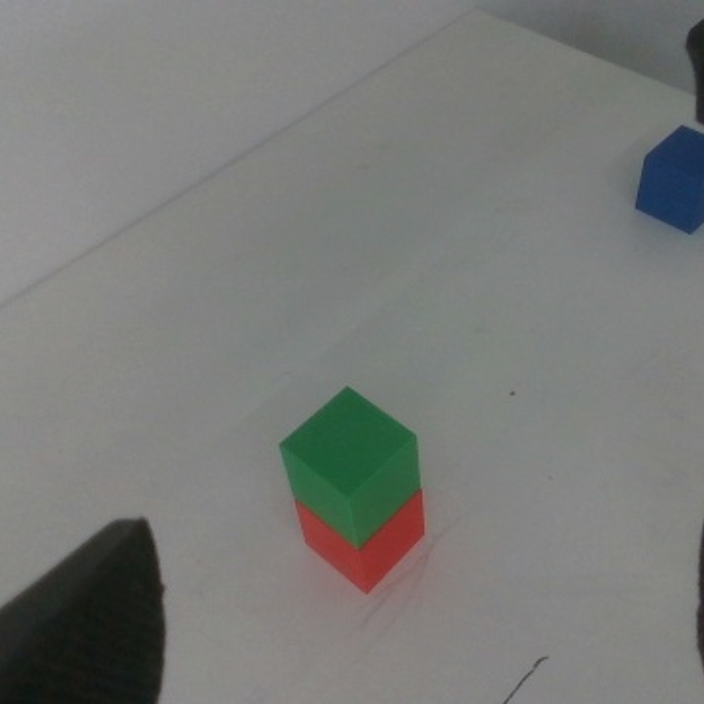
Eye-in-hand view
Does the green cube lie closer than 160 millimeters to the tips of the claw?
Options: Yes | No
No
